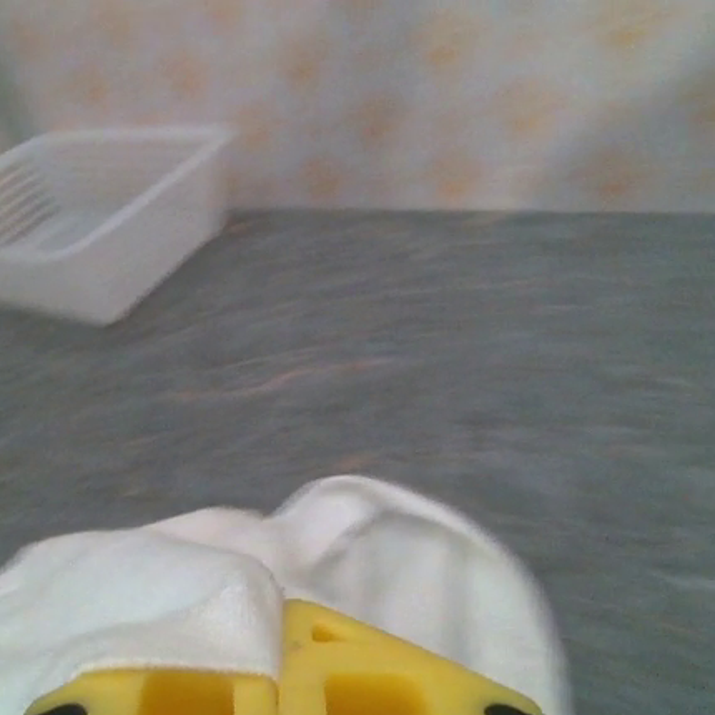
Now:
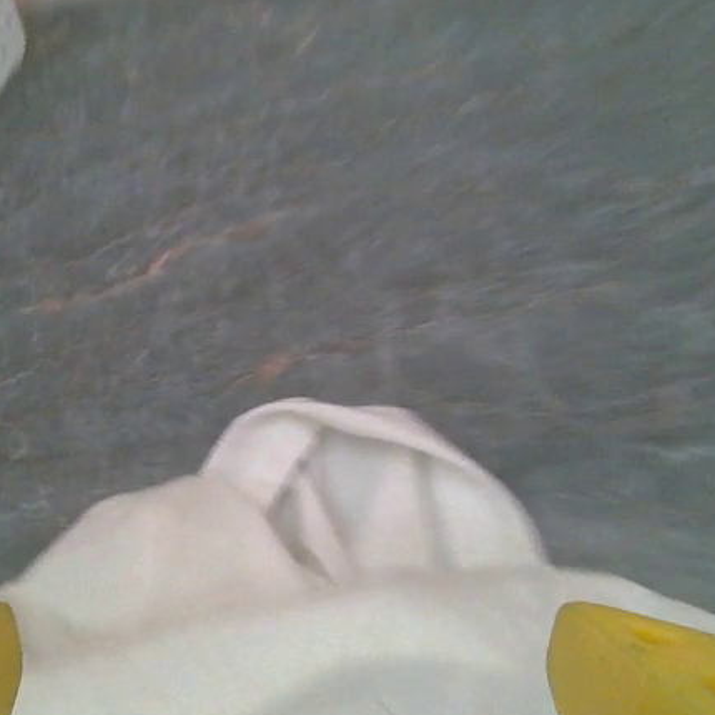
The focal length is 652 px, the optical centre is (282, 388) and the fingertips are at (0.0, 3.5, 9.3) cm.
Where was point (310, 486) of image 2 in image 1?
[359, 551]
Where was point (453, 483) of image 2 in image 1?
[483, 567]
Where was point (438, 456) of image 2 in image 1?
[473, 539]
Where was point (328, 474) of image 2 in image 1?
[379, 547]
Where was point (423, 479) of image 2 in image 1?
[459, 562]
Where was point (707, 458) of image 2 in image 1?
[710, 590]
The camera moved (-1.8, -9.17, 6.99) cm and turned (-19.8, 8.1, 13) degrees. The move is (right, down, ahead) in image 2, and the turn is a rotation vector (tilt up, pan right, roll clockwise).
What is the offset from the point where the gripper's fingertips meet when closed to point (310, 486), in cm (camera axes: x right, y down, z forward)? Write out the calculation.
Match in image 1: (359, 551)
Lens distortion: small
Without the rotation = (359, 551) rotated by (19.8, -8.1, -13) degrees = (274, 313)
Shift in y = 313 - 486 = -173 px
Pixels from centre = 313 - 388 = -75 px
Depth = (focal length · move down - pixels from centre · move ahead) / shift = (652 · (-9.17) - (-75) · 6.99) / (-173) = (-5978.84 - (-524.25)) / (-173) = -5454.59 / (-173) = 31.5 cm
Right of the camera = (x - centre x) · depth / focal length = (310 - 282) · 31.5 / 652 = 1.4 cm
Down from the camera = (y - centre y) · depth / focal length = (486 - 388) · 31.5 / 652 = 4.7 cm
Offset = (right, down, depth) - fingertips = (1.4, 4.7, 31.5) - (0.0, 3.5, 9.3) = (1.4, 1.2, 22.2) cm
Between the fingers? no
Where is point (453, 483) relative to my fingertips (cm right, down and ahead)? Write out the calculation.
Match in image 1: (483, 567)
Lens distortion: small
Without the rotation = (483, 567) rotated by (19.8, -8.1, -13) degrees = (390, 300)
Shift in y = 300 - 483 = -183 px
Pixels from centre = 300 - 388 = -88 px
Depth = (focal length · move down - pixels from centre · move ahead) / shift = (652 · (-9.17) - (-88) · 6.99) / (-183) = (-5978.84 - (-615.12)) / (-183) = -5363.72 / (-183) = 29.3 cm
Right of the camera = (x - centre x) · depth / focal length = (453 - 282) · 29.3 / 652 = 7.7 cm
Down from the camera = (y - centre y) · depth / focal length = (483 - 388) · 29.3 / 652 = 4.3 cm
Offset = (right, down, depth) - fingertips = (7.7, 4.3, 29.3) - (0.0, 3.5, 9.3) = (7.7, 0.8, 20.0) cm
Between the fingers? no
